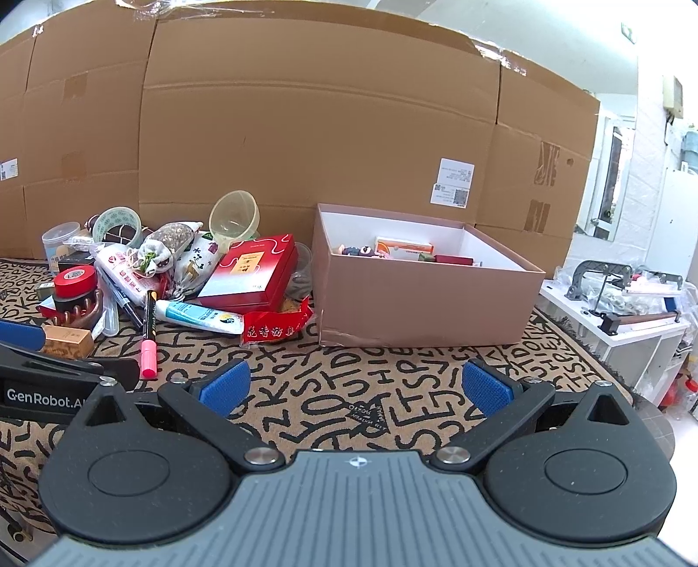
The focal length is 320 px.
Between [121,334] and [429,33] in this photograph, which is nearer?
[121,334]

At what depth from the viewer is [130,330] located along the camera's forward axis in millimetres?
345

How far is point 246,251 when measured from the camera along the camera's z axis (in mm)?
464

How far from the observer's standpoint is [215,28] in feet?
1.310

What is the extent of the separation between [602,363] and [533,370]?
16.3 centimetres

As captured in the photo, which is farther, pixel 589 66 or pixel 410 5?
pixel 589 66

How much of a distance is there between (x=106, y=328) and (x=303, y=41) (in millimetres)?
533

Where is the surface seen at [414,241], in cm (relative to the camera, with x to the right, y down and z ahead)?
(10.9, -8.0, 63.3)

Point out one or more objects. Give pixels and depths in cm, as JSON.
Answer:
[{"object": "orange-and-white carton", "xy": [403, 248], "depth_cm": 61.8}, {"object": "white shelf", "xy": [631, 337], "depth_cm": 50.2}, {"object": "pink box", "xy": [428, 300], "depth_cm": 38.4}]

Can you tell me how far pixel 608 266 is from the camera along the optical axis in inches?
21.91

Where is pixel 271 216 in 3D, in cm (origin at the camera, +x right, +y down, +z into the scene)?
(-15.8, -11.9, 56.7)

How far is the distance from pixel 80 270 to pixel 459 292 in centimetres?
53.6

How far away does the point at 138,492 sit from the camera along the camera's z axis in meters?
0.037

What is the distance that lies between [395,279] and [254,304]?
6.72 inches

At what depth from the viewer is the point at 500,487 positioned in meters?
0.045

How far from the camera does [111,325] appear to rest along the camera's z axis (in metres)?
0.324

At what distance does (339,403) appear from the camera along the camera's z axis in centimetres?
30.4
